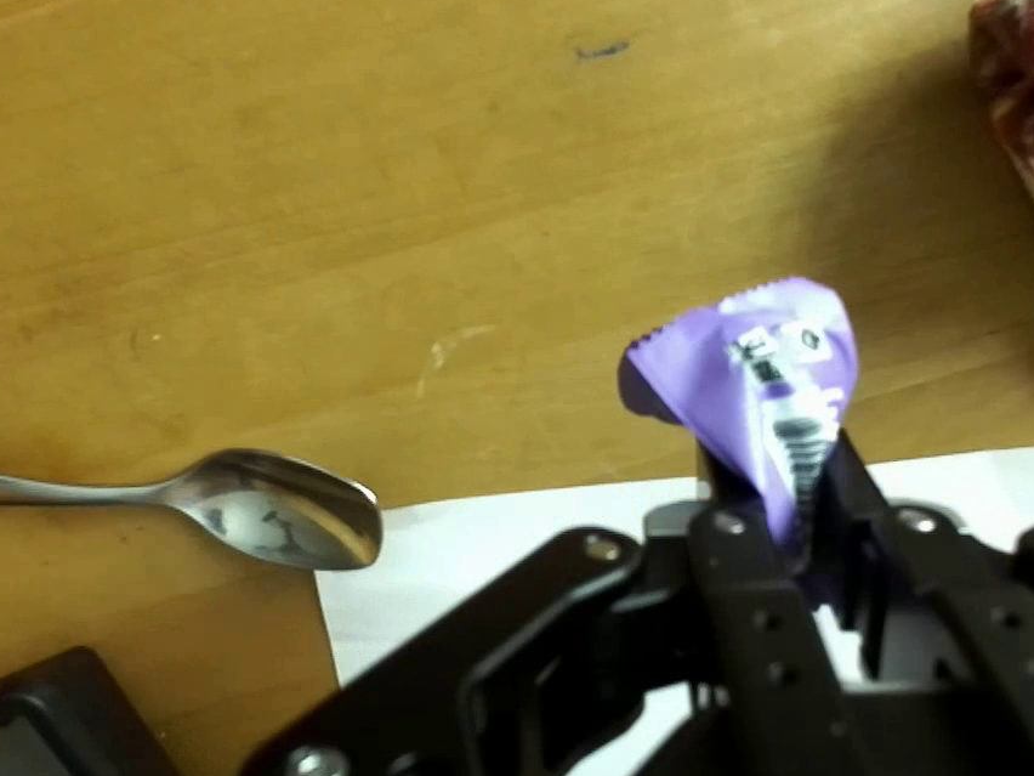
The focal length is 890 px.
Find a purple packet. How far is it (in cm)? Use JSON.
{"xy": [743, 372], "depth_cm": 14.1}
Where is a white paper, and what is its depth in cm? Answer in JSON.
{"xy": [1013, 490], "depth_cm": 31.2}
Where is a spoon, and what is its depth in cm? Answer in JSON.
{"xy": [279, 508], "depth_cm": 26.6}
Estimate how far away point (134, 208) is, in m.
0.247
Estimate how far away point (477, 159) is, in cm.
25.0
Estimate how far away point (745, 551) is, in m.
0.121
